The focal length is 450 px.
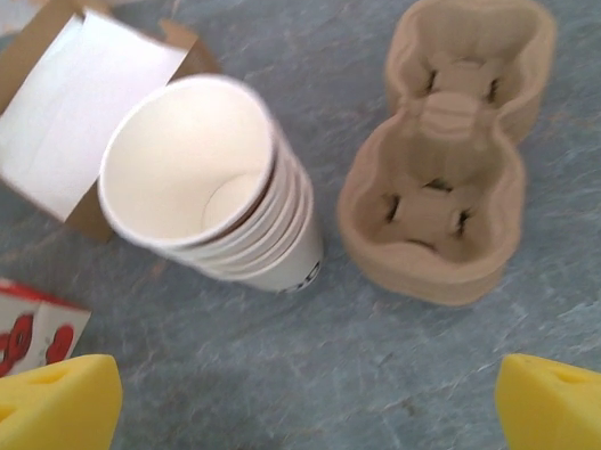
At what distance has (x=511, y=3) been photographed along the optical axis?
0.976ft

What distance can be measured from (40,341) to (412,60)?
34.4cm

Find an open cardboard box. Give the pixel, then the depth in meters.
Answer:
(61, 108), 0.458 meters

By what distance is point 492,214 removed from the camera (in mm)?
247

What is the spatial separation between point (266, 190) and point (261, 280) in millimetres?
94

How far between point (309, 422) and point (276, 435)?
0.026 m

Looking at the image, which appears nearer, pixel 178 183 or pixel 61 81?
pixel 178 183

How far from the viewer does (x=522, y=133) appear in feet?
0.987

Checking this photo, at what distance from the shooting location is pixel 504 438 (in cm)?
29.4

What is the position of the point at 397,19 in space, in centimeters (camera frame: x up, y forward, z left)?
(20.4, 43.1, -9.6)

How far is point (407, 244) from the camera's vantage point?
0.822 feet

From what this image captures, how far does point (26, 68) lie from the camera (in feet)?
1.591

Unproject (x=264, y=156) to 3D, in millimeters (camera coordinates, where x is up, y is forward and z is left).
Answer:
(31, 198, 16)

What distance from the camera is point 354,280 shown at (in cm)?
35.3

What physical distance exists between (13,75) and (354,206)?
1.406 ft

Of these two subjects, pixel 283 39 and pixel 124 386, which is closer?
pixel 124 386

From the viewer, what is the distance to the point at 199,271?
387 mm

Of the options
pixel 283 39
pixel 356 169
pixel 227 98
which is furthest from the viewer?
pixel 283 39
